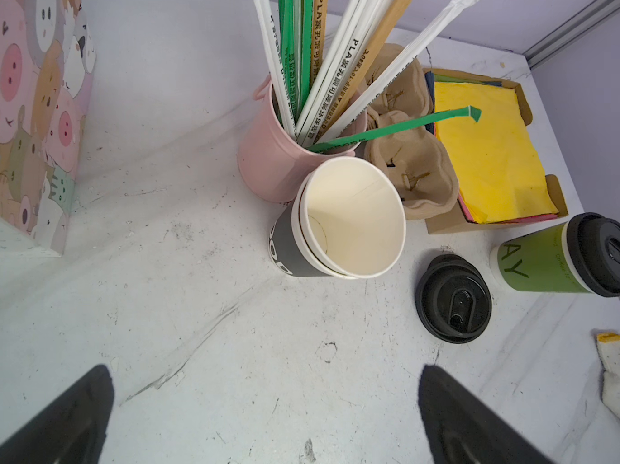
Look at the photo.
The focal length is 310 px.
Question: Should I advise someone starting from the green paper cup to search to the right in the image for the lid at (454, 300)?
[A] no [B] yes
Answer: [A]

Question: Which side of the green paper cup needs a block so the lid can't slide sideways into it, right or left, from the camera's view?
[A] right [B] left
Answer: [B]

